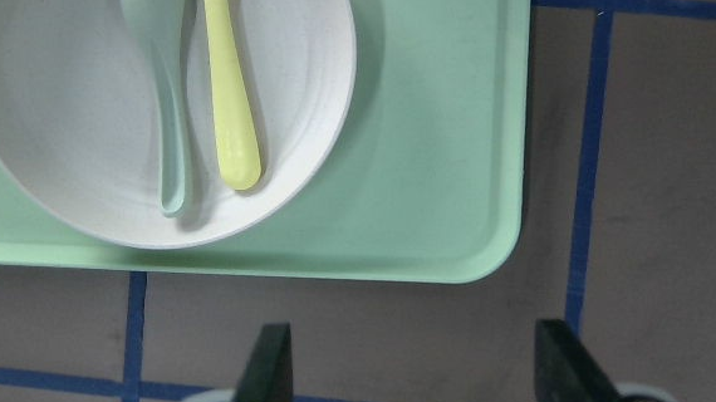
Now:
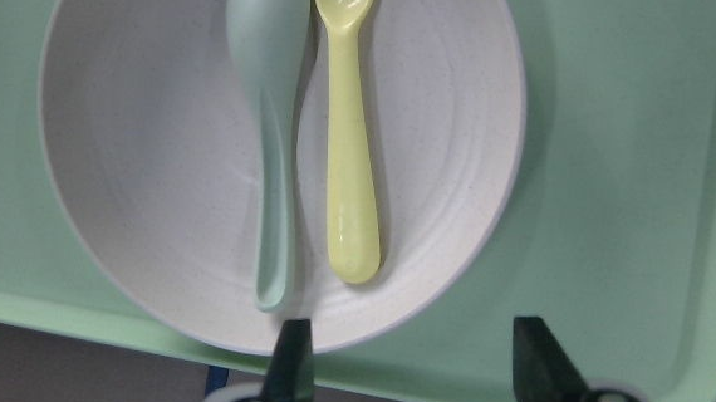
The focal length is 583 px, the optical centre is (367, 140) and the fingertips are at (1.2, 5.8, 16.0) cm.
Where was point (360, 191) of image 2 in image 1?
[240, 117]
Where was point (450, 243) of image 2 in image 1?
[312, 149]
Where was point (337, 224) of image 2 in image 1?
[224, 144]
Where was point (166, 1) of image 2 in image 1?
out of view
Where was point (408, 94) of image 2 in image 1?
[272, 40]
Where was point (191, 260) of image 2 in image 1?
[107, 188]
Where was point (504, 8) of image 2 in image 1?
out of view
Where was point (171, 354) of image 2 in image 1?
[99, 267]
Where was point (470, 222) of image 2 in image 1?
[325, 132]
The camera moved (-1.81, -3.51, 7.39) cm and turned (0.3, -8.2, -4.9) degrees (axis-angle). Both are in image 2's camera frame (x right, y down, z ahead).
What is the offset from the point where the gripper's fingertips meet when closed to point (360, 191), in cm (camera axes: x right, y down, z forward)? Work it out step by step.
Same point in image 1: (240, 117)
Lens distortion: small
Without the rotation = (240, 117) rotated by (-0.3, 8.2, 4.9) degrees = (327, 113)
Disparity in y = 113 - 191 = -78 px
Pixels from centre = 113 - 140 = -27 px
Depth = (focal length * move down - pixels from centre * move ahead) / disparity = (583 * (-3.51) - (-27) * 7.39) / (-78) = (-2046.33 - (-199.53)) / (-78) = -1846.8 / (-78) = 23.7 cm
Right of the camera = (x - centre x) * depth / focal length = (360 - 367) * 23.7 / 583 = -0.3 cm
Down from the camera = (y - centre y) * depth / focal length = (191 - 140) * 23.7 / 583 = 2.1 cm
From the fingertips = (right, down, depth) - fingertips = (-0.3, 2.1, 23.7) - (1.2, 5.8, 16.0) = (-1.5, -3.7, 7.7) cm
Between the fingers? no
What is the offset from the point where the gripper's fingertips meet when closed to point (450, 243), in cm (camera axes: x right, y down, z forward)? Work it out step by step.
Same point in image 1: (312, 149)
Lens distortion: small
Without the rotation = (312, 149) rotated by (-0.3, 8.2, 4.9) degrees = (395, 151)
Disparity in y = 151 - 243 = -92 px
Pixels from centre = 151 - 140 = 11 px
Depth = (focal length * move down - pixels from centre * move ahead) / disparity = (583 * (-3.51) - 11 * 7.39) / (-92) = (-2046.33 - 81.29) / (-92) = -2127.62 / (-92) = 23.1 cm
Right of the camera = (x - centre x) * depth / focal length = (450 - 367) * 23.1 / 583 = 3.3 cm
Down from the camera = (y - centre y) * depth / focal length = (243 - 140) * 23.1 / 583 = 4.1 cm
From the fingertips = (right, down, depth) - fingertips = (3.3, 4.1, 23.1) - (1.2, 5.8, 16.0) = (2.1, -1.7, 7.1) cm
Between the fingers? no
